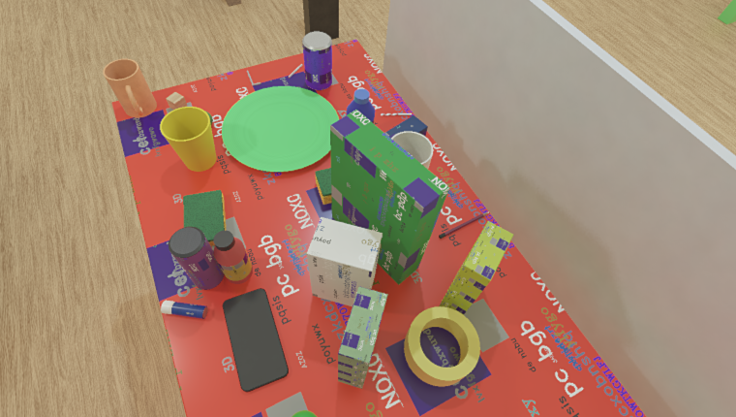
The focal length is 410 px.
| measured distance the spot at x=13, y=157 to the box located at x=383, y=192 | 74.0 inches |
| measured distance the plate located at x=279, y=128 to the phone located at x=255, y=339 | 18.5 inches |
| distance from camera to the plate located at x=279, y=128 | 36.1 inches |
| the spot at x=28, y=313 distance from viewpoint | 53.2 inches |
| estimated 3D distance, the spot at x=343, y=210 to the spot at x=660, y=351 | 23.4 inches |
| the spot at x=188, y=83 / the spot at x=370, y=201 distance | 25.0 inches |
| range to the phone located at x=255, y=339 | 26.0 inches |
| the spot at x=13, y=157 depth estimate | 66.4 inches |
